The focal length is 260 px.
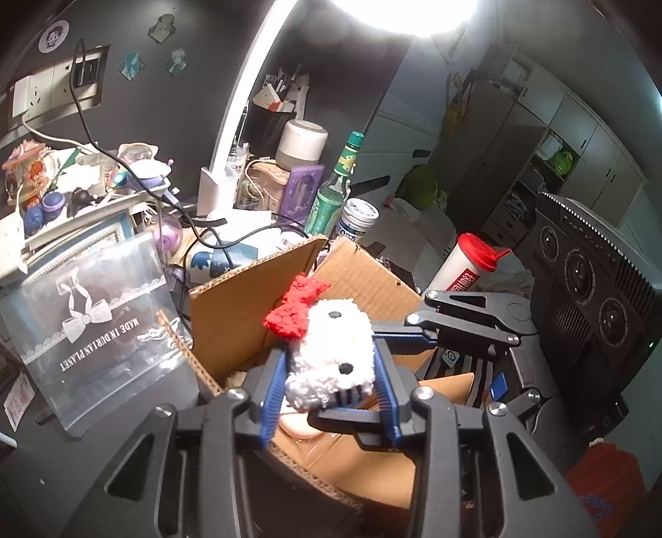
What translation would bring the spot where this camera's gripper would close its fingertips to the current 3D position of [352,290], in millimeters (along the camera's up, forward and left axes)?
(24, 123, -23)

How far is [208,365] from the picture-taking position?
21.5cm

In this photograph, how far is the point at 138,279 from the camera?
235mm

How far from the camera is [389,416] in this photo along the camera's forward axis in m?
0.078

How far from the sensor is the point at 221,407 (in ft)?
0.233

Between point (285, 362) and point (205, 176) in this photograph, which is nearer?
point (285, 362)

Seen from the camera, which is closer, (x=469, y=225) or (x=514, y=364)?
(x=514, y=364)

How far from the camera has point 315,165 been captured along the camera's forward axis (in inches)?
18.77

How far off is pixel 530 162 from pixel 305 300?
2.802 metres

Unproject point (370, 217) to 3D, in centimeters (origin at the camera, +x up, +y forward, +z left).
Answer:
(12.6, 49.7, -8.1)

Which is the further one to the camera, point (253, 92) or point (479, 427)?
point (253, 92)

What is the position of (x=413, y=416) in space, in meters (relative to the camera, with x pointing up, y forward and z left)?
(-0.046, 0.074, -0.028)

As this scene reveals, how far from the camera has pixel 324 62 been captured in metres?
0.397

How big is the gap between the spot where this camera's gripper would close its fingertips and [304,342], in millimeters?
24

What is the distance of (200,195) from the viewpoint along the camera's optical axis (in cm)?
35.0

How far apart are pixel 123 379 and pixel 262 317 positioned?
195mm

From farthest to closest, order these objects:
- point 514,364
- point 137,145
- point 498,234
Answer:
point 498,234, point 137,145, point 514,364

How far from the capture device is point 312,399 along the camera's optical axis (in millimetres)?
98

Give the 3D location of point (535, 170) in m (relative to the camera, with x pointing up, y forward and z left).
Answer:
(1.106, 1.749, -2.078)

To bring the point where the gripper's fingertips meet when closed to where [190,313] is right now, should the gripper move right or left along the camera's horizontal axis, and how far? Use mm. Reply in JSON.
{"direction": "left", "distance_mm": 90}

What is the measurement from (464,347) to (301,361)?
98mm

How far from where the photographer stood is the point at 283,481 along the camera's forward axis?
0.699 feet

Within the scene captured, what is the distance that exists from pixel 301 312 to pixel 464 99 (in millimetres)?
2414

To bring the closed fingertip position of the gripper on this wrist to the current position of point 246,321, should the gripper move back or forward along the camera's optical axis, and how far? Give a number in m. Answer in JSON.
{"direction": "forward", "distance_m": 0.093}

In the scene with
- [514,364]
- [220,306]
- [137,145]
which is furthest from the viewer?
[137,145]

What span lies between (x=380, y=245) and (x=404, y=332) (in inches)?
18.09

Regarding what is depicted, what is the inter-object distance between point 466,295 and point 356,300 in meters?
0.118
